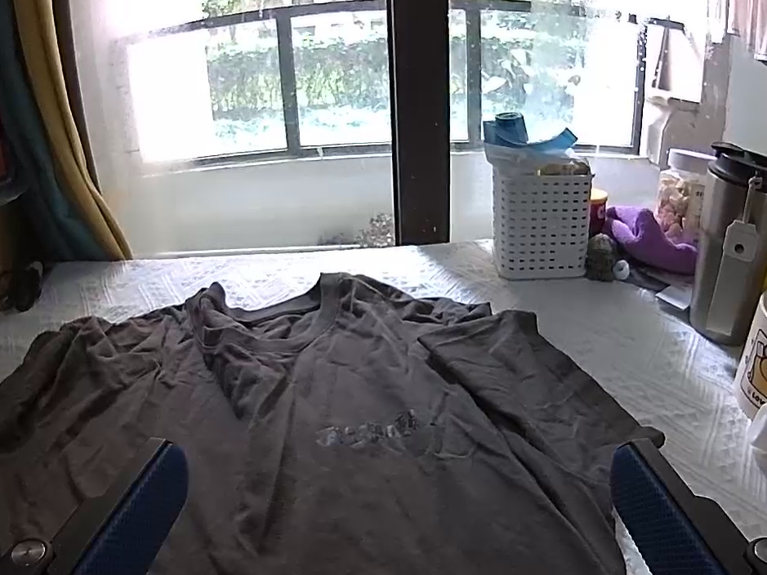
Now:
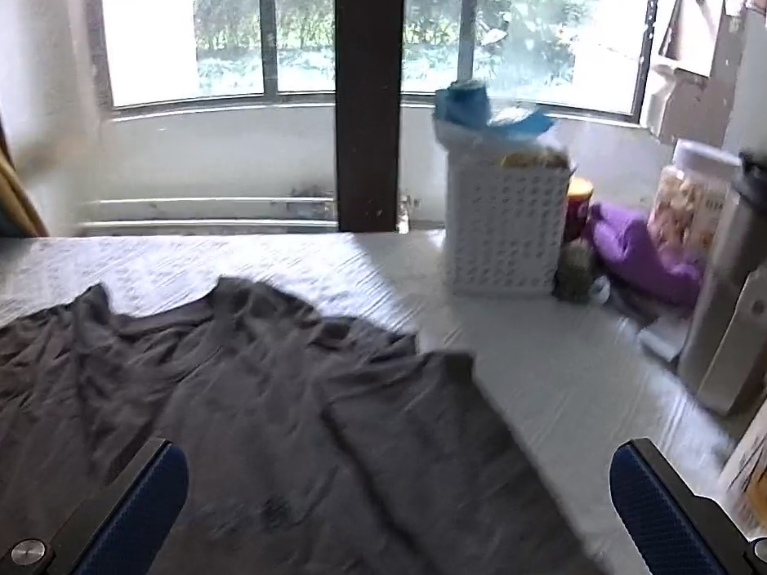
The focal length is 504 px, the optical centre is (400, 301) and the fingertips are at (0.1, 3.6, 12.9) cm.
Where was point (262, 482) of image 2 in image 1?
[391, 406]
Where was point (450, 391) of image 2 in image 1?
[523, 336]
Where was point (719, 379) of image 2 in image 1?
[719, 311]
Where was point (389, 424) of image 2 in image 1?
[482, 359]
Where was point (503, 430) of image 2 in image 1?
[567, 359]
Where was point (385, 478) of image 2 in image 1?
[487, 392]
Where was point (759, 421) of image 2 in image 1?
[752, 330]
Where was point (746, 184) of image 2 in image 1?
[719, 164]
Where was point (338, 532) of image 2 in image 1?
[459, 431]
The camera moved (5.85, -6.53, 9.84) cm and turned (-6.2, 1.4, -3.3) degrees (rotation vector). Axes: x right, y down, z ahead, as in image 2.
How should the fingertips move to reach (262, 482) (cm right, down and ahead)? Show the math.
Same point in image 1: (391, 406)
Lens distortion: too large to triangulate
Estimated depth ≈ 25.9 cm
Right of the camera ≈ -7.7 cm
Down from the camera ≈ 10.0 cm
Offset = (right, down, depth) - fingertips = (-7.7, 10.0, 25.9) - (0.1, 3.6, 12.9) = (-7.8, 6.4, 13.0) cm
Between the fingers? no
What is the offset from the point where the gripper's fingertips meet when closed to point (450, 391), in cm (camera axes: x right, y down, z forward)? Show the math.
Same point in image 1: (523, 336)
Lens distortion: small
With the camera's turn undone = (523, 336) rotated by (6.2, -1.4, 3.3) degrees = (509, 288)
Parallax in y = 288 - 391 = -103 px
Pixels from centre = 288 - 301 = -13 px
Depth = (focal length * move down - pixels from centre * move ahead) / parallax = (504 * (-6.53) - (-13) * 9.84) / (-103) = (-3291.12 - (-127.92)) / (-103) = -3163.2 / (-103) = 30.7 cm
Right of the camera = (x - centre x) * depth / focal length = (450 - 400) * 30.7 / 504 = 3.0 cm
Down from the camera = (y - centre y) * depth / focal length = (391 - 301) * 30.7 / 504 = 5.5 cm
Offset = (right, down, depth) - fingertips = (3.0, 5.5, 30.7) - (0.1, 3.6, 12.9) = (2.9, 1.9, 17.8) cm
Between the fingers? no
